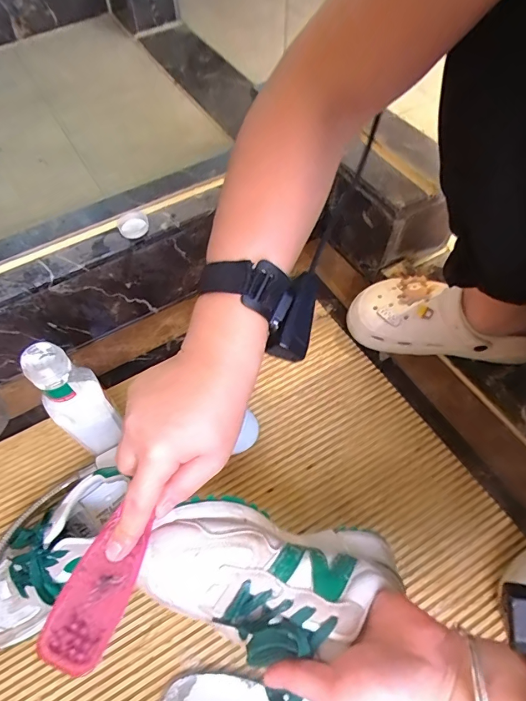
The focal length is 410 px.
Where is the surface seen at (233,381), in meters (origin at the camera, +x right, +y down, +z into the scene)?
(-0.021, 0.022, 0.283)

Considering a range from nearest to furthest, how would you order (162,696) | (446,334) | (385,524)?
(162,696), (385,524), (446,334)

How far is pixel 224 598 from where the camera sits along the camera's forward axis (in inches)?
11.25

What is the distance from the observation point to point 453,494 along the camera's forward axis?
51.0 centimetres

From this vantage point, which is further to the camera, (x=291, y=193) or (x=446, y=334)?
(x=446, y=334)

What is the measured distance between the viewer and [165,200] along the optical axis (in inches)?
22.87

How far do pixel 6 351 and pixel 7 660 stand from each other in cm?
36.5

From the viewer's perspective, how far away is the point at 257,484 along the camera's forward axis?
1.668 ft

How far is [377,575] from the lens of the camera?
315 mm

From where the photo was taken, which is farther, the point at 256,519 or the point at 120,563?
the point at 256,519

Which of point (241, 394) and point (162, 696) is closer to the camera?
point (241, 394)

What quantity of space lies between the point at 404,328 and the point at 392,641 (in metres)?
0.376

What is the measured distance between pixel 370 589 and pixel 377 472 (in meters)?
0.228

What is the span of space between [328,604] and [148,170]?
3.301 ft

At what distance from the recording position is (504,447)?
1.838 ft

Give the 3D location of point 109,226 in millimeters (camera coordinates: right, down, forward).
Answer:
(-209, -166, 553)

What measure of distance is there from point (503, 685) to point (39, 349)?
42.6 cm

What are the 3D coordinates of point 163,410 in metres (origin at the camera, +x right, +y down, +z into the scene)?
(-0.067, 0.040, 0.268)

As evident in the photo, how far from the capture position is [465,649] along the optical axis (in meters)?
0.259

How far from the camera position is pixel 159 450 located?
0.839 ft

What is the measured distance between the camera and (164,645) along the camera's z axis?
41.5cm

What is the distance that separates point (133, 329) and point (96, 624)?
0.469m

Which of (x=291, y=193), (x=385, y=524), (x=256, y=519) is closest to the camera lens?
(x=291, y=193)
